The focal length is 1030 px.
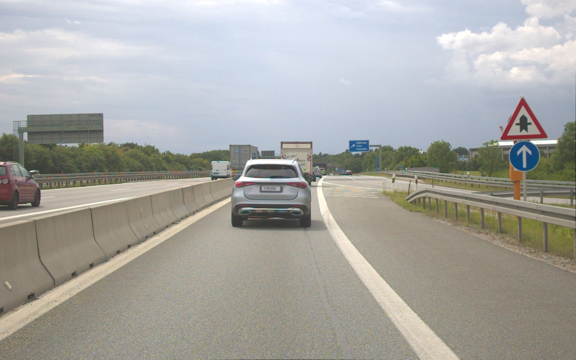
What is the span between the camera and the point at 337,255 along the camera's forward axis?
1705cm

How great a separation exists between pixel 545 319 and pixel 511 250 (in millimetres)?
8134

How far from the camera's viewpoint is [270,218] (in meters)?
23.2

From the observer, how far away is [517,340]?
29.1 ft

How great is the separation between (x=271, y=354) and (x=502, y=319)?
291cm

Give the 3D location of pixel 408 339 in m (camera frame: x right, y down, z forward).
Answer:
(1.05, 1.40, 8.84)

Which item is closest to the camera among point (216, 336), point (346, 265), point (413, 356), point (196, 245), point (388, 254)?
point (413, 356)

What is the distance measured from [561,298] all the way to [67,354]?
601 centimetres

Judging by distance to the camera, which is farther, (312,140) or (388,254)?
(312,140)

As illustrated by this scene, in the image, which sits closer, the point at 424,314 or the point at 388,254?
the point at 424,314

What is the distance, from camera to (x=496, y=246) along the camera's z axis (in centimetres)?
1900

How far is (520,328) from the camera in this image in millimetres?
9513

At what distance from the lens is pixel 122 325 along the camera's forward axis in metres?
9.46

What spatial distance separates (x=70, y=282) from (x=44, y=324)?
3.21 metres

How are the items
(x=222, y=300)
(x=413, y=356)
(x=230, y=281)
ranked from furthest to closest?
(x=230, y=281)
(x=222, y=300)
(x=413, y=356)

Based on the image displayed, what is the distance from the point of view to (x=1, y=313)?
391 inches

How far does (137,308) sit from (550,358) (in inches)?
175

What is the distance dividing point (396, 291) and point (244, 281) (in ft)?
6.68

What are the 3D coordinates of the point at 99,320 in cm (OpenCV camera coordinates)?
(-178, 136, 980)

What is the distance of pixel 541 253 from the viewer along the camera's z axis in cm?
1786

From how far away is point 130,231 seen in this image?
60.5 ft

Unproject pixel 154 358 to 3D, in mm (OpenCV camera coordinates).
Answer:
(-1017, 1393, 7911)
